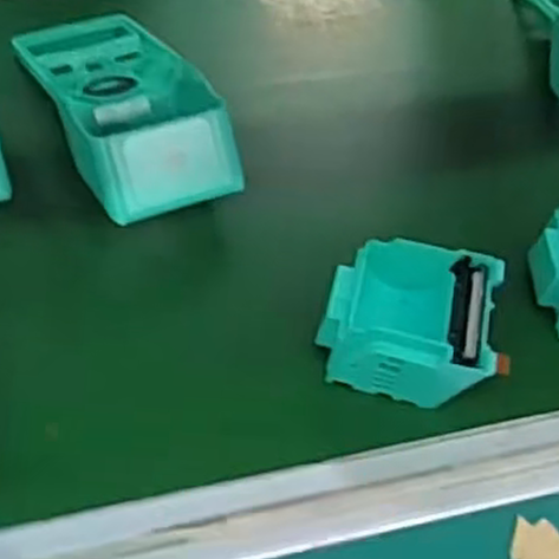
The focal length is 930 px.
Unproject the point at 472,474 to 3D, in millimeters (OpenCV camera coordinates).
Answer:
(88, 89, 432)

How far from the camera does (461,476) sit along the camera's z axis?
1.411 ft

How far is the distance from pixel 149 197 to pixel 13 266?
0.264 ft

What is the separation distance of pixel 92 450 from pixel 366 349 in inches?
5.46

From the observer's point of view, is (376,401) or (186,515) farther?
(376,401)

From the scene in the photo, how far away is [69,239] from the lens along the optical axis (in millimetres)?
498

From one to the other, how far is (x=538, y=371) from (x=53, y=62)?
1.114 feet

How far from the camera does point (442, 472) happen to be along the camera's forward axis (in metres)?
0.430

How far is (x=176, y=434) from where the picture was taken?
0.454m

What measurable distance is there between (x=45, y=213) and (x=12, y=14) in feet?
0.676

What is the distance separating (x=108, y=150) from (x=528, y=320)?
0.242 m

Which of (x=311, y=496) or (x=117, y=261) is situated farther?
(x=117, y=261)

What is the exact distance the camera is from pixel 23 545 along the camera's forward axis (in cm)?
38.6

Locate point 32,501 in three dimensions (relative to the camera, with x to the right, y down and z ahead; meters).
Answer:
(-0.113, 0.101, 0.418)

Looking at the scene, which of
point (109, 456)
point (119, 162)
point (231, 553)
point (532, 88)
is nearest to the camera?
point (231, 553)

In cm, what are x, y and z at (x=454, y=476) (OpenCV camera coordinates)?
(8.0, 9.0, 43.0)

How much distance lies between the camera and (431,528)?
416 mm

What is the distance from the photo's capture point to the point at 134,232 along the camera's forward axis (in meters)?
0.503

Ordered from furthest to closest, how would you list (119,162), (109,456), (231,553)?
(119,162)
(109,456)
(231,553)

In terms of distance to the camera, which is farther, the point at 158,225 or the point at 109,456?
the point at 158,225

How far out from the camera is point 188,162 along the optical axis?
0.494 meters

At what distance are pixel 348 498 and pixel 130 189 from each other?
19.2cm

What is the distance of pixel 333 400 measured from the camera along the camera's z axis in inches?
18.33
